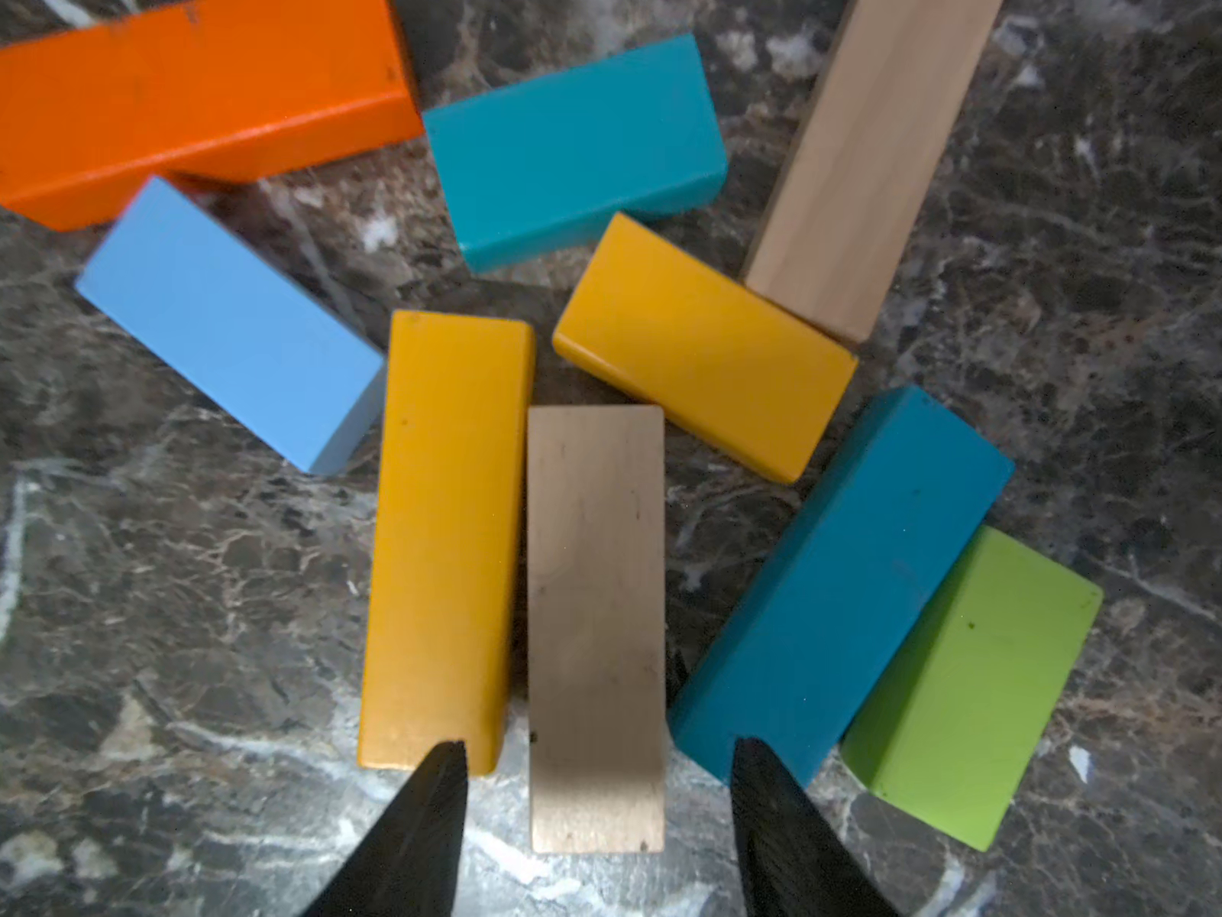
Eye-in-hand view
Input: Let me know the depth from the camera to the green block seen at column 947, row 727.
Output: 4in
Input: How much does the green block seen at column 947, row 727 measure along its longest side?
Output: 2in
